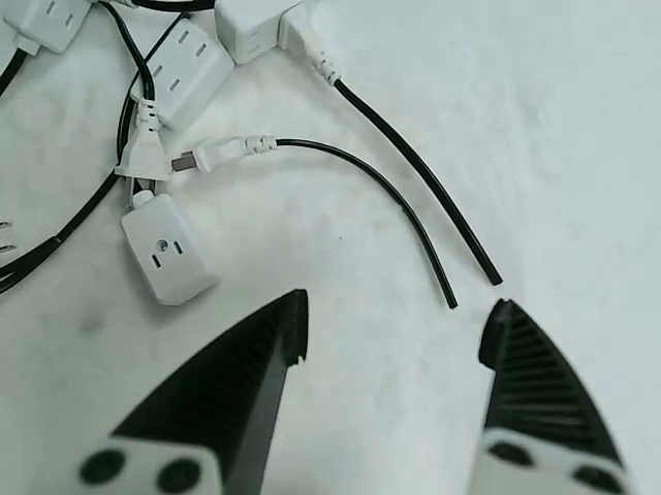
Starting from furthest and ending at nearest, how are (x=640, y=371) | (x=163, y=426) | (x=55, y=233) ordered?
(x=55, y=233) > (x=640, y=371) > (x=163, y=426)

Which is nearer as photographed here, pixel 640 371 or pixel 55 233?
pixel 640 371

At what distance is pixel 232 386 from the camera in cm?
9.5

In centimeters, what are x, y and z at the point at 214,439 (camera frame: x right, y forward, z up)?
(-2.2, 8.1, -3.3)

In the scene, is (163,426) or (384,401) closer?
(163,426)

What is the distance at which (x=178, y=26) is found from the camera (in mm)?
232

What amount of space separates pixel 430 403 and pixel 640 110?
17.6 centimetres

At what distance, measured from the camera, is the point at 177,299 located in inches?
8.70

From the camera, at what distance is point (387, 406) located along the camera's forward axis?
8.66 inches

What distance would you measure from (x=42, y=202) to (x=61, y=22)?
0.095 meters

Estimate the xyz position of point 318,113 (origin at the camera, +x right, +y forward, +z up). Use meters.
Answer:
(-0.012, 0.241, 0.069)

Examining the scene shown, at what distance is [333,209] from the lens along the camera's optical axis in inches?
9.20

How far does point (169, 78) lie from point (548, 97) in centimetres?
18.7

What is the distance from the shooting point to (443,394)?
0.219 m

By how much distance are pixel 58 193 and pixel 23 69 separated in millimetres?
76

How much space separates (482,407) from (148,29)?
0.260 m

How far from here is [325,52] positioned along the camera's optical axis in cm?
24.4

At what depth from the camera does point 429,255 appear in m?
0.225

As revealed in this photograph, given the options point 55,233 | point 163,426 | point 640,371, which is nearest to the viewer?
point 163,426

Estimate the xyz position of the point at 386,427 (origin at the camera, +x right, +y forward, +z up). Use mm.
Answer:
(21, 219, -84)

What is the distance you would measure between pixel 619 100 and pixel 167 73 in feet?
0.729

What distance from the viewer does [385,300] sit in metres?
0.226

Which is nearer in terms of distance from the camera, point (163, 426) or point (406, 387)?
point (163, 426)
